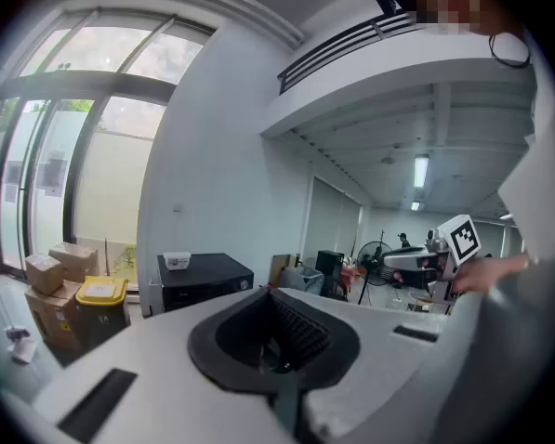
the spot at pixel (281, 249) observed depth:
219 cm
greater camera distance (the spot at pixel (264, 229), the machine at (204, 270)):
the spot at pixel (264, 229)
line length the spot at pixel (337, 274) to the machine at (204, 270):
256 cm
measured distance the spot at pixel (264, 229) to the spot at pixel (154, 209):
133 cm
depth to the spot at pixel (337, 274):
261 cm
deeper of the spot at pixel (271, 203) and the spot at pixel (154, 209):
the spot at pixel (271, 203)
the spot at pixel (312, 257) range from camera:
303 cm
